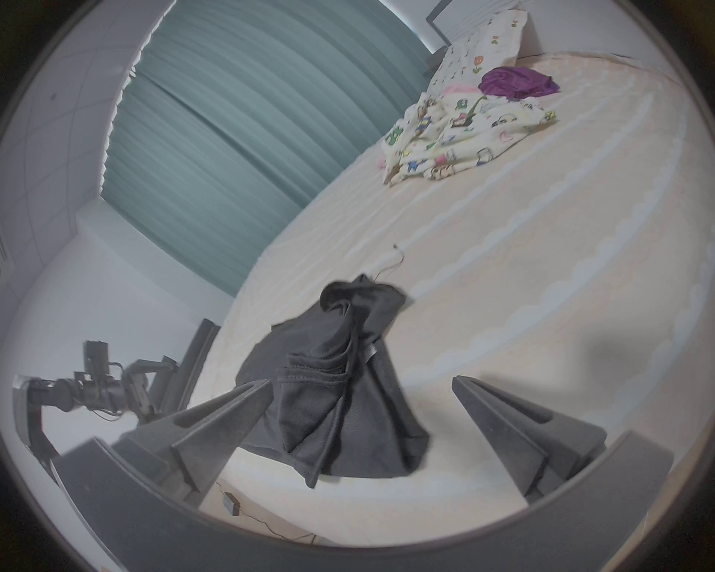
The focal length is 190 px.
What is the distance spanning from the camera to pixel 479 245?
157 mm

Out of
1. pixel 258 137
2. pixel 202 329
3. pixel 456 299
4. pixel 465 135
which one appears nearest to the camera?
pixel 456 299

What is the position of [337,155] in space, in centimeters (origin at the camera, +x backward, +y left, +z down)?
(-135.7, 15.1, -103.7)

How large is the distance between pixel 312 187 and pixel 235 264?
1.330m

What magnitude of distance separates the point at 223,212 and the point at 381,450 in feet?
7.159

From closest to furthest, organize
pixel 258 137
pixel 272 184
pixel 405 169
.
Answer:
pixel 405 169 → pixel 258 137 → pixel 272 184

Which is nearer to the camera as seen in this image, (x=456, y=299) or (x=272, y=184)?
(x=456, y=299)

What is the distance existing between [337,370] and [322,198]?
39.07 inches

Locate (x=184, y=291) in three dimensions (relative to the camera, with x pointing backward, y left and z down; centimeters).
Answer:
(-187.6, 211.9, 6.8)

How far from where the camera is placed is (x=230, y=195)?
4.924ft

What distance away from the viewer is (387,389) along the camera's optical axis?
0.453 feet

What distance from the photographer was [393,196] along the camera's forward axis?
1.122ft

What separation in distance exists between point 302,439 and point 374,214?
0.358m

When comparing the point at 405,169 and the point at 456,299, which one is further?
the point at 405,169

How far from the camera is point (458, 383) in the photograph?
0.083m

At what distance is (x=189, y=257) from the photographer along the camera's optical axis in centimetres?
191.8

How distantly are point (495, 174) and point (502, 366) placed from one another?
0.727 ft

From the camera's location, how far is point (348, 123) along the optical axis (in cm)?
118.1

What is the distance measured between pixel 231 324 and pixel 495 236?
0.969 m

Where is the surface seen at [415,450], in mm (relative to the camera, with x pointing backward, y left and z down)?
(-96, -37, 103)

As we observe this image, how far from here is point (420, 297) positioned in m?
0.175

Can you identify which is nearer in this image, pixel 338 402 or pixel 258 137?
pixel 338 402

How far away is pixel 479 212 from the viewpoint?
0.176 m
